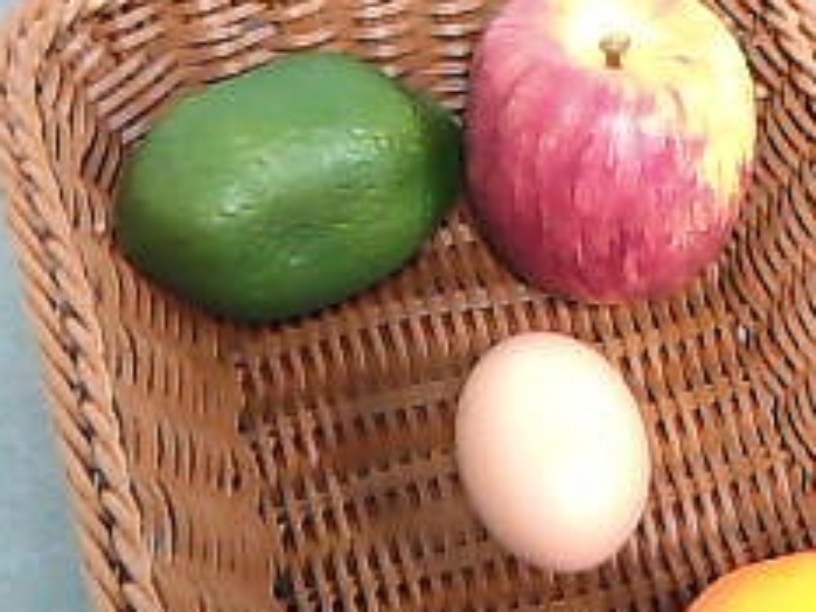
- Any idea how wide the egg at (555,466) is (inches)? Number only.
= 1.7
- If I drew a straight line from the brown woven wicker basket at (306,599) to the egg at (555,466), how long would it be (inches)? Number only.
= 2.7
- Estimate depth: the brown woven wicker basket at (306,599). (in inches) Number only.
= 14.5
